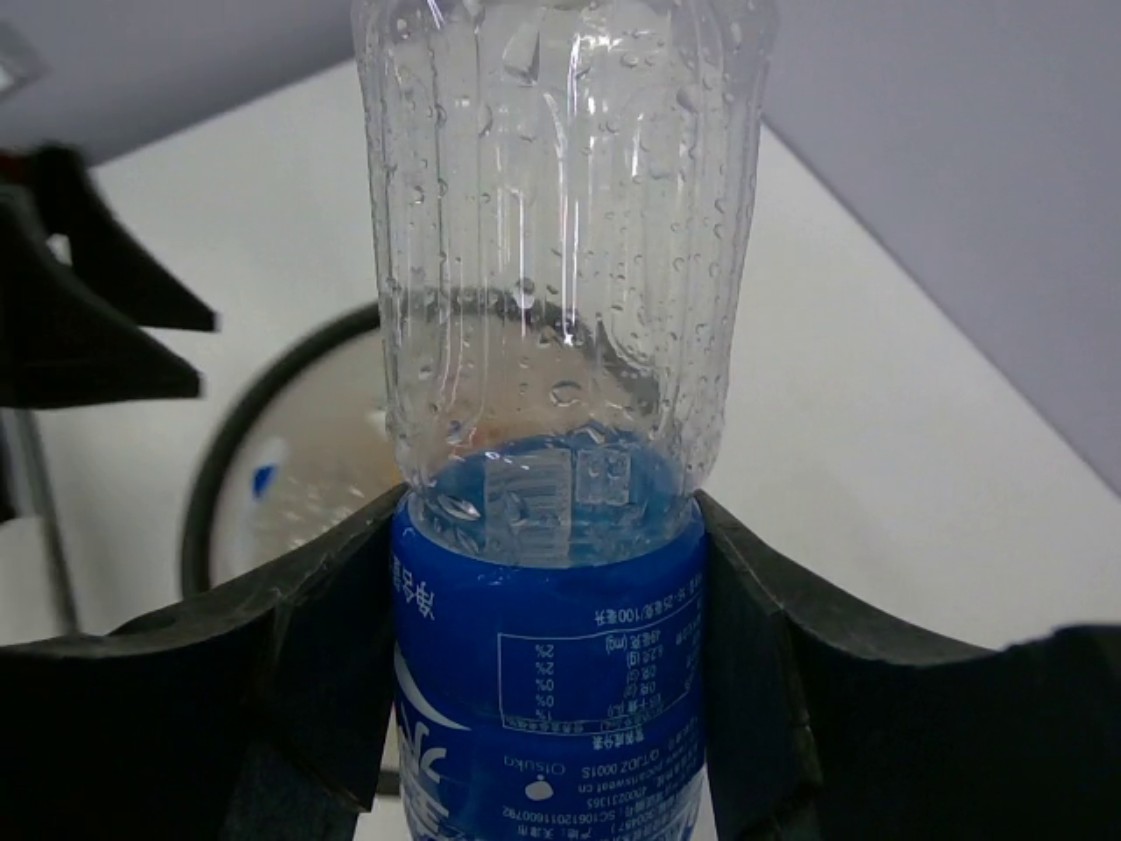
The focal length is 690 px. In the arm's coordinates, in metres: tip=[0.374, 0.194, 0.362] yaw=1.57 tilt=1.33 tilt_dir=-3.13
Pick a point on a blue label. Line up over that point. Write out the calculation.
Blue label: pixel (550, 682)
Going straight down, the gripper lands at: (593, 674)
Gap right in the picture ≈ 0.004 m
Gap up in the picture ≈ -0.039 m
Picture right, in the arm's axes = (cos(yaw), sin(yaw)) = (cos(1.57), sin(1.57)) = (0.001, 1.000)
Picture up, in the arm's axes = (-sin(yaw), cos(yaw)) = (-1.000, 0.001)
Move = gap right × picture right + gap up × picture up = 0.004 × (0.001, 1.000) + (-0.039) × (-1.000, 0.001) = (0.039, 0.004) m
Target = tip + move = (0.374, 0.194) + (0.039, 0.004) = (0.413, 0.198) m
Length of the move = √(0.039² + 0.004²) = 0.039 m
Lined up before the move (within 0.02 m)? 0.039 ≥ 0.02, so no
